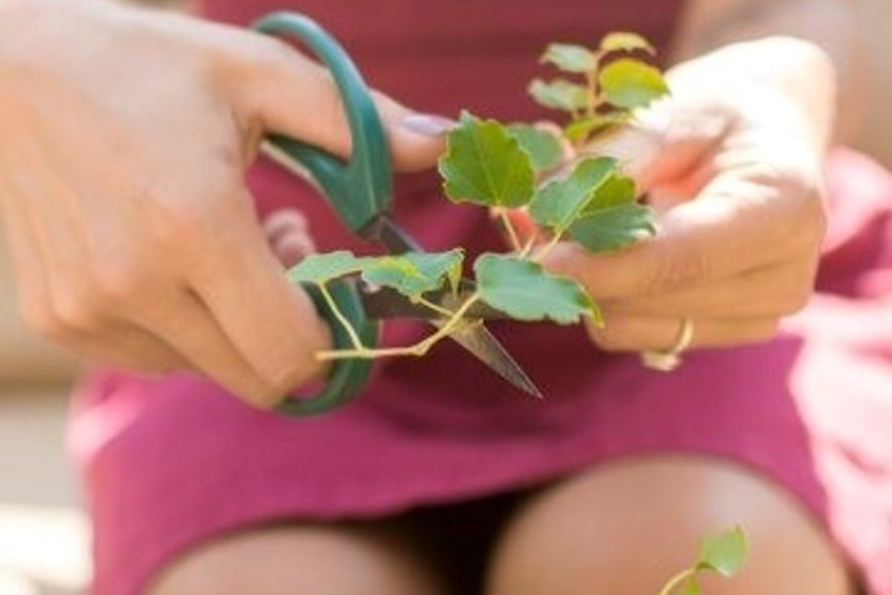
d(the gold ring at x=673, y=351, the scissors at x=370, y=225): 5.0 inches.
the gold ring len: 0.8 inches.
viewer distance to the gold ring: 40.8 inches.
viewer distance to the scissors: 38.6 inches.
